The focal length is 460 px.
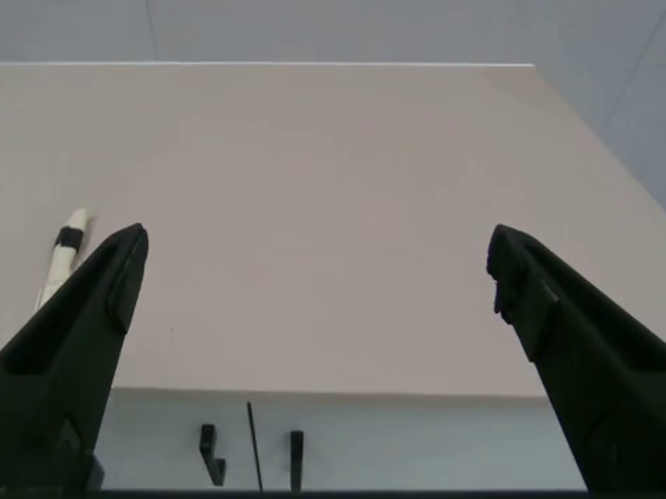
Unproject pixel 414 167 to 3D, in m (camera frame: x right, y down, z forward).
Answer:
(0.093, -0.096, 0.536)

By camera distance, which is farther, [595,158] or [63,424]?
[595,158]

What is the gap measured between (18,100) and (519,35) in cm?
78.1

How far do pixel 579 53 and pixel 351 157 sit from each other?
1.701 ft

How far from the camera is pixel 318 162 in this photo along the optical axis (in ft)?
1.727

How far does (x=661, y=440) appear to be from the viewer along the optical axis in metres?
0.071

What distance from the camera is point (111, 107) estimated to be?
23.13 inches

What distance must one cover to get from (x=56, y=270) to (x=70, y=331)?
357mm

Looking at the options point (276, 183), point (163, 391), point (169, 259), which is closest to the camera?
point (163, 391)

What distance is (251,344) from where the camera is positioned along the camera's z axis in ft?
1.169

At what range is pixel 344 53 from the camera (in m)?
0.759

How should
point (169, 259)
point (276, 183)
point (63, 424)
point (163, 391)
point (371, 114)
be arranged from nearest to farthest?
point (63, 424) < point (163, 391) < point (169, 259) < point (276, 183) < point (371, 114)

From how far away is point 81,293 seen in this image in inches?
3.57

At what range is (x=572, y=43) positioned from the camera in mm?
785

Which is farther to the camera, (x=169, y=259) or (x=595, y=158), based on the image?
(x=595, y=158)

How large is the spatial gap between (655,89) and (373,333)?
2.645 feet

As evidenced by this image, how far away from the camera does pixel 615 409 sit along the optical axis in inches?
3.19

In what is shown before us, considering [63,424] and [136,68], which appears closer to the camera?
[63,424]

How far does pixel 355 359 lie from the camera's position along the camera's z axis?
0.357m

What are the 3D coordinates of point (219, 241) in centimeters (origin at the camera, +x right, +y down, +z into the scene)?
(-11.0, -0.7, 42.8)

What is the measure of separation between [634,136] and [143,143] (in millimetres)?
906

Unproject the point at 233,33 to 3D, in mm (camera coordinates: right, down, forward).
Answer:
(-164, -355, 725)

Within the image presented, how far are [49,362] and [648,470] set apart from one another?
0.332 feet
